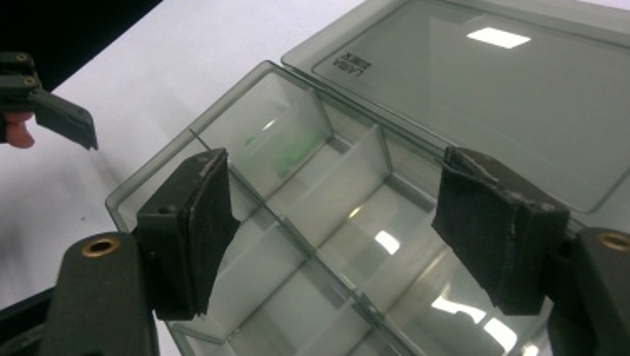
Of the spot at (313, 161) and the spot at (448, 323), the more remote from the camera is the spot at (313, 161).
The straight-line distance between the spot at (473, 288) and the spot at (244, 263) is 3.9 in.
As far as I can tell, the spot at (283, 97) is 9.8 in from the camera.
The camera depth at the spot at (244, 263) is 6.2 in.
The estimated distance from the spot at (283, 97) to the spot at (448, 323) is 6.7 in.
Out of the spot at (473, 288) and the spot at (258, 221), the one further from the camera is the spot at (258, 221).
